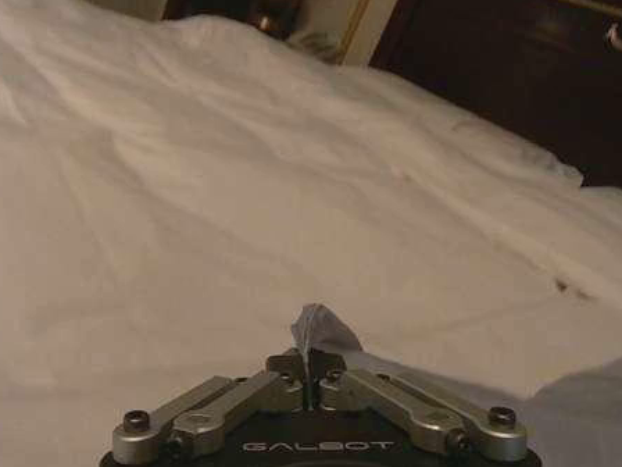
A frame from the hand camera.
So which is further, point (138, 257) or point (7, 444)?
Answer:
Point (138, 257)
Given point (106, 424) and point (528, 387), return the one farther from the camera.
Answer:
Point (528, 387)
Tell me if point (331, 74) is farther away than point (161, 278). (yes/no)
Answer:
Yes
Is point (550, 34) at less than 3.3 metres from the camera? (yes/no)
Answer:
Yes
